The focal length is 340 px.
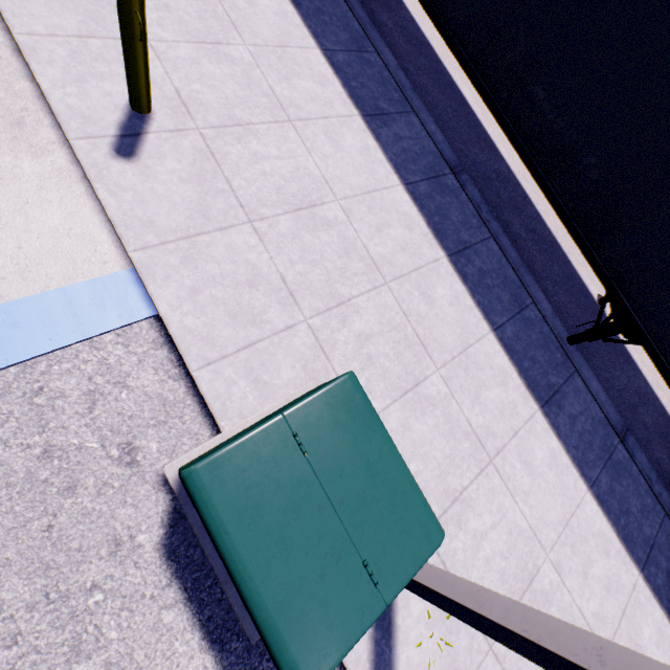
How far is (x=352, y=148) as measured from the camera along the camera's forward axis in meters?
4.76

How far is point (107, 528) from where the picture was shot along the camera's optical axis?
99.3 inches

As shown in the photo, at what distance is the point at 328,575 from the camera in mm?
1980

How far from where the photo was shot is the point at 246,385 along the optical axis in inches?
123

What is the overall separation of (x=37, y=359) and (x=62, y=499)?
3.60ft

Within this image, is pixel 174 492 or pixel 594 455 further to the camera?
pixel 594 455

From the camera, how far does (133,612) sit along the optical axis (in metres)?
2.44

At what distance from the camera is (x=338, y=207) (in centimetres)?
430

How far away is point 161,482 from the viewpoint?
2.75 metres

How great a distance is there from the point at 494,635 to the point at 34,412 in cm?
349

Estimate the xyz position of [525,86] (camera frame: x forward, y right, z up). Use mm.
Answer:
(4379, 2484, 3250)

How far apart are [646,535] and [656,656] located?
1.37 meters

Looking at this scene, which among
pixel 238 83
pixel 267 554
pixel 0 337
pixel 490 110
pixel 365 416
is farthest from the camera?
pixel 490 110

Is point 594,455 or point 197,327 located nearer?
point 197,327

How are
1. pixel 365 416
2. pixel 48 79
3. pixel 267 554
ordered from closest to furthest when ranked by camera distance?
1. pixel 267 554
2. pixel 365 416
3. pixel 48 79

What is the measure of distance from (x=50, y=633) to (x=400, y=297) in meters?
4.20

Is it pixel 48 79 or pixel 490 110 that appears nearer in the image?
pixel 48 79

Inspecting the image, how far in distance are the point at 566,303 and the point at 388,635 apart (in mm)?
6048

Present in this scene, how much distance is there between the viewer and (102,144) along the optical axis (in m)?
3.27

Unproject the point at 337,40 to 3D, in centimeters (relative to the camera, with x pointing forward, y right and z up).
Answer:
(542, 4, 477)

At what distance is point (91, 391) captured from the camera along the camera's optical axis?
9.01ft

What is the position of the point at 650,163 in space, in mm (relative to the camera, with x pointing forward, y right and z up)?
(3777, 3559, 1930)

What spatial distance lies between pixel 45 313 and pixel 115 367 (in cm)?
68
